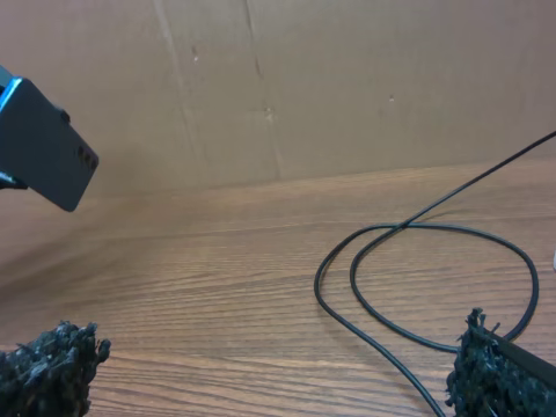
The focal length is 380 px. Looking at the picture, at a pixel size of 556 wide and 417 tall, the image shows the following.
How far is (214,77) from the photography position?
0.60m

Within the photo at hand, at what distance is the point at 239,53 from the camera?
1.884ft

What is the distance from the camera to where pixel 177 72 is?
0.61 metres

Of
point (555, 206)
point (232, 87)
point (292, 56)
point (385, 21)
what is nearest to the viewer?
point (555, 206)

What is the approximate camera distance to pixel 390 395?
268 millimetres

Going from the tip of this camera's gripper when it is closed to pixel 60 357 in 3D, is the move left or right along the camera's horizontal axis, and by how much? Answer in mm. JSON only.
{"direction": "left", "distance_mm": 46}

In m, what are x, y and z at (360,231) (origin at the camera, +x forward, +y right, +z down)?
(0.464, 0.102, 0.028)

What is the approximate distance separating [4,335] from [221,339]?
0.26m

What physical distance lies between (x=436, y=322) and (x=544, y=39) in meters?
0.42

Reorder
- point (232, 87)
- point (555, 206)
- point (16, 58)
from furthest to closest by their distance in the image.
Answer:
point (16, 58)
point (232, 87)
point (555, 206)

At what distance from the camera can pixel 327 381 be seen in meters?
0.29

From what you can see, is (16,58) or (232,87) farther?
(16,58)

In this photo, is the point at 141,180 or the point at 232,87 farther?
the point at 141,180

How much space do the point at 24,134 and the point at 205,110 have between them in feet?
1.09

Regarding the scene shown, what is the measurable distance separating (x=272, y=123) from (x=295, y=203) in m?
0.14

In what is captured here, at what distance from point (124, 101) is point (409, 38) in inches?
18.60

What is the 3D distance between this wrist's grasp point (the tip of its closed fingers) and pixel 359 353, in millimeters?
237

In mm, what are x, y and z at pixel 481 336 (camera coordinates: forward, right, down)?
(86, 47, 29)

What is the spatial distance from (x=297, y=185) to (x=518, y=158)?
1.102ft

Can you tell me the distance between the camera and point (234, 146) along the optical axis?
648mm

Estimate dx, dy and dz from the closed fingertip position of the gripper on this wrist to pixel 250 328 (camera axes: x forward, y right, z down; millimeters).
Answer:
(260, -26, 79)

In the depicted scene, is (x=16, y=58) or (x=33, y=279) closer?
(x=33, y=279)

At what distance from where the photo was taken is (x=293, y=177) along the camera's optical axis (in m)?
0.65

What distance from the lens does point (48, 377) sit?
0.07 m

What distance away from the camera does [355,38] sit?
1.742 feet

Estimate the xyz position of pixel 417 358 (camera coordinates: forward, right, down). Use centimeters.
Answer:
(29.1, 10.9, 11.7)

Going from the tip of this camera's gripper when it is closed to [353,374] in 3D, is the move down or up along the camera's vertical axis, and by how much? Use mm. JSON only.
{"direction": "down", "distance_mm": 94}
